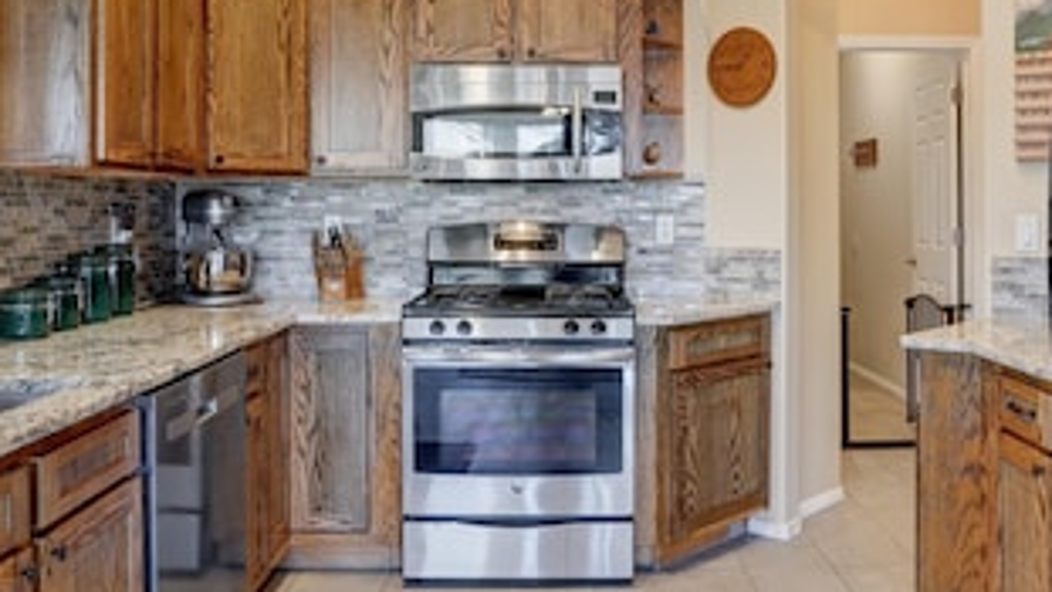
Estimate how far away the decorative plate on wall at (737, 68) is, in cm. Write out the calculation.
Edges: (742, 25), (742, 110)
True span ≈ 34.5 cm
Span in pixels = 110 − 25 = 85 px
Focal length ≈ 940 px
Distance from the camera = focal length × true span / span in pixels = 940 × 34.5 / 85 = 381.5 cm
